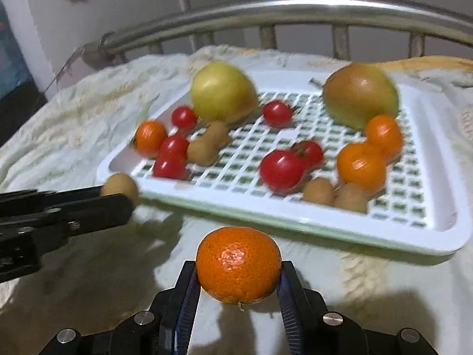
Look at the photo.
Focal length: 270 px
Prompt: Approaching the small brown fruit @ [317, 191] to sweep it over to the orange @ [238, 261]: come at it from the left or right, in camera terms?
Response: Right

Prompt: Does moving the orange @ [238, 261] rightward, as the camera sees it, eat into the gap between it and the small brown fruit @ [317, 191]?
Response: Yes

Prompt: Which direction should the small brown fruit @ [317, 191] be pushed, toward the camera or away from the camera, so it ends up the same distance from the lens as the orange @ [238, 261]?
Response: Toward the camera

